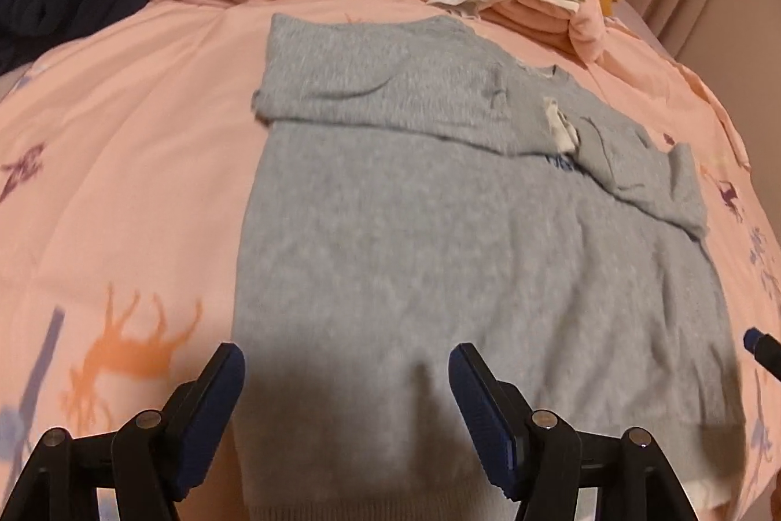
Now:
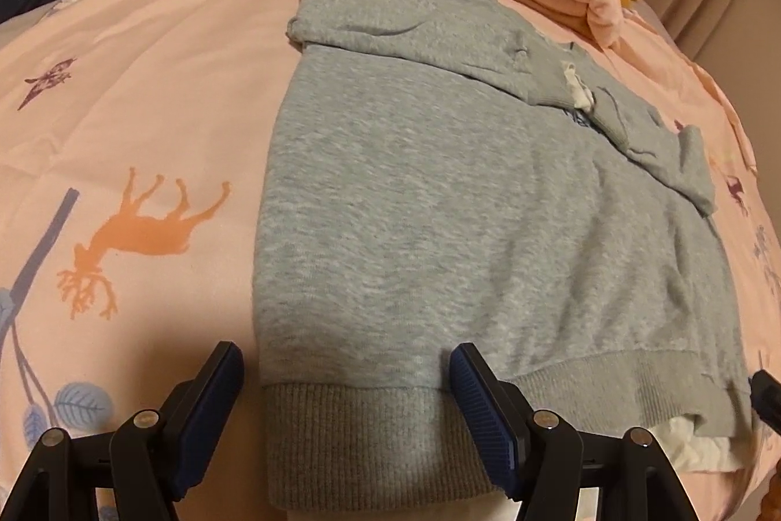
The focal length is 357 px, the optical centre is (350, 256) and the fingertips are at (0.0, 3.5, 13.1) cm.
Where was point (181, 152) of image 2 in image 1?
[154, 264]
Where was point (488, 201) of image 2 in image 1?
[460, 292]
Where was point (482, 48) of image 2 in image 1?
[456, 99]
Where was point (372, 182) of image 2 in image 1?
[340, 292]
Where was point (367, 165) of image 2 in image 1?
[335, 273]
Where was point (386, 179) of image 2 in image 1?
[354, 286]
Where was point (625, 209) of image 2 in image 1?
[607, 271]
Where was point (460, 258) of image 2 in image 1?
[429, 363]
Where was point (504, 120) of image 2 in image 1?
[480, 187]
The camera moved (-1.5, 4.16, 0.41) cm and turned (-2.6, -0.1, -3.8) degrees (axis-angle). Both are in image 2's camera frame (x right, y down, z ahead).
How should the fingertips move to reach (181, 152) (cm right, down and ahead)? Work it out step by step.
Same point in image 1: (154, 264)
Lens distortion: too large to triangulate
Estimated depth ≈ 15.4 cm
Right of the camera ≈ -8.2 cm
Down from the camera ≈ -5.0 cm
From the fingertips = (right, down, depth) − fingertips = (-8.2, -5.0, 15.4) − (0.0, 3.5, 13.1) = (-8.2, -8.5, 2.3) cm
Would the fingertips close on that exact spot? no
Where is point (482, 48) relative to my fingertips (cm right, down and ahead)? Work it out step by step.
Same point in image 1: (456, 99)
Lens distortion: too large to triangulate
Estimated depth ≈ 24.4 cm
Right of the camera ≈ 10.9 cm
Down from the camera ≈ -17.1 cm
From the fingertips = (right, down, depth) − fingertips = (10.9, -17.1, 24.4) − (0.0, 3.5, 13.1) = (10.9, -20.6, 11.3) cm
Would the fingertips close on that exact spot? no
